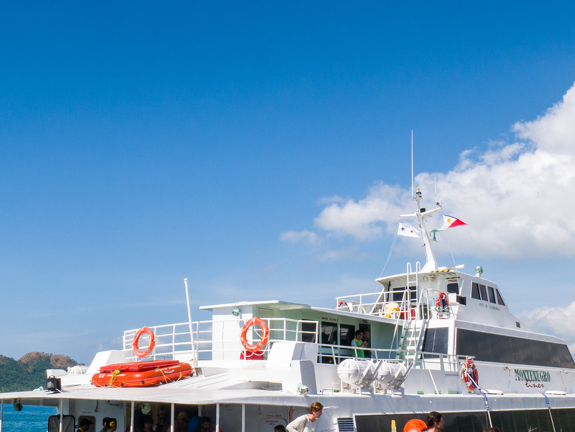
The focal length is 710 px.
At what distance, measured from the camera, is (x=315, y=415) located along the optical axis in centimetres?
952

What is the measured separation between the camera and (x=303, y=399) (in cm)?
1114

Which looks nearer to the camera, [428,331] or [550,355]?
[428,331]

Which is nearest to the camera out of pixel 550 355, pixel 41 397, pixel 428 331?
pixel 41 397

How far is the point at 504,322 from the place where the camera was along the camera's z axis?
2118cm

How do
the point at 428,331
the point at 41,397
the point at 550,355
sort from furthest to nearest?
the point at 550,355 → the point at 428,331 → the point at 41,397

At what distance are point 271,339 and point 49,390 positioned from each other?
518 centimetres

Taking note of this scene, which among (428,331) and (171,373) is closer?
(171,373)

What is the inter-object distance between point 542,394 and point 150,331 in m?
11.7

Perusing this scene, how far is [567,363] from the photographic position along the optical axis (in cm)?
2325

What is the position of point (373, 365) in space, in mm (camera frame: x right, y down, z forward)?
(1602, 2822, 13281)

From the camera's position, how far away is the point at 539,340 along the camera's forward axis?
21597 millimetres

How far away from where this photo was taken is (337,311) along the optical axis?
1569 centimetres

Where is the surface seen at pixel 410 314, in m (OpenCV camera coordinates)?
(3.10, 2.52, 18.07)

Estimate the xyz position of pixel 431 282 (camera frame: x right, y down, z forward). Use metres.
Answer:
(3.94, 1.88, 19.83)

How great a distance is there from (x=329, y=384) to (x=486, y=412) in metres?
5.70

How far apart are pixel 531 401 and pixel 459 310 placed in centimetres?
324

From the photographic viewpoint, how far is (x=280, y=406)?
11.8 m

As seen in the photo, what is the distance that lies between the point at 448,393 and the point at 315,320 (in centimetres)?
371

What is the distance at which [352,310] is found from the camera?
18911 mm

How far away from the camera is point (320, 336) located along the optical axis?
632 inches

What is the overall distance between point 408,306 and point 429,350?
120 centimetres
